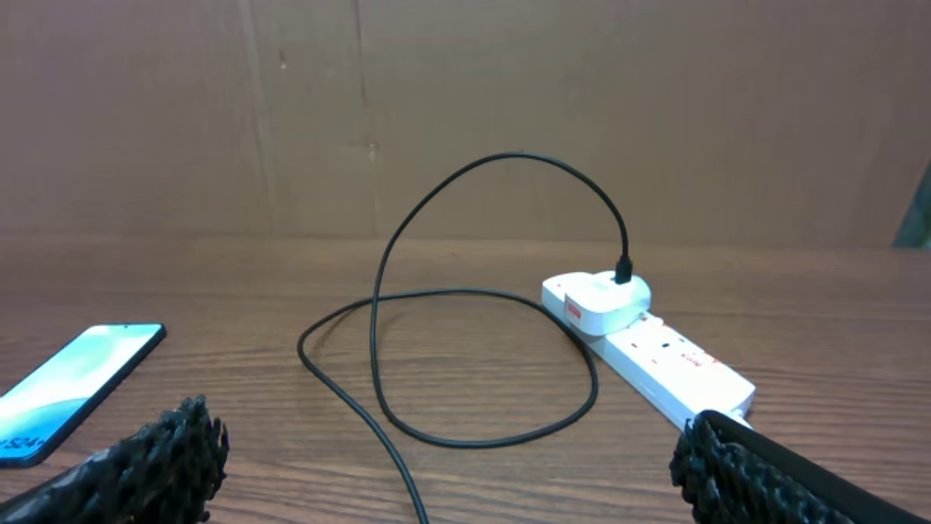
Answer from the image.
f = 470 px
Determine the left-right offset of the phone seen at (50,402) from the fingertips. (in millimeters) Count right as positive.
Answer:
-314
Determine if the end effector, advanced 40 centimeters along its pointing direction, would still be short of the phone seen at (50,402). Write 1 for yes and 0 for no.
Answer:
0
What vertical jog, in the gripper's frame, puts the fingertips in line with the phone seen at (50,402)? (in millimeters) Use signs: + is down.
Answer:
175
